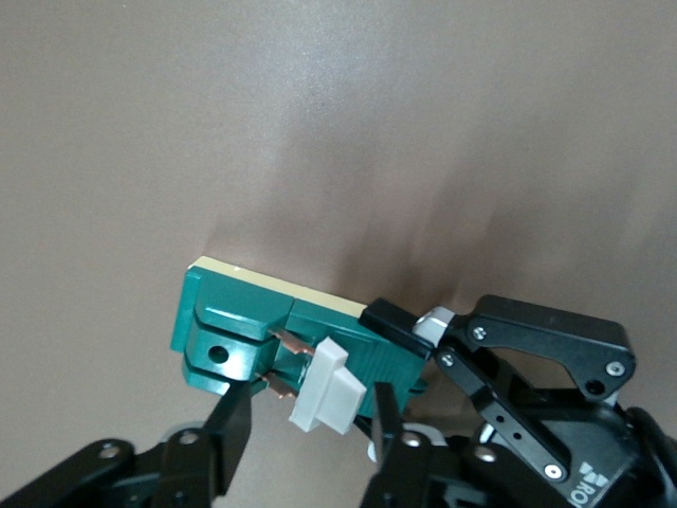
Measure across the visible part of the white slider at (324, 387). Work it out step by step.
Real span ≈ 2.4 cm
Endpoints: (304, 379), (360, 401)
Span in the image = √((360 − 304)² + (401 − 379)²) = 60 px
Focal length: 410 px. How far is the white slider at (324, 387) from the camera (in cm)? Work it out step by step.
Distance = focal length × real span ÷ span in the image = 410 × 2.4 ÷ 60 = 16.4 cm
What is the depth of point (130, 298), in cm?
21.8
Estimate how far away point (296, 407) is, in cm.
17.2
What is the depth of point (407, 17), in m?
0.176
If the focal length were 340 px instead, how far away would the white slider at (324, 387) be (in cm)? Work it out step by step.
Distance = focal length × real span ÷ span in the image = 340 × 2.4 ÷ 60 = 13.6 cm
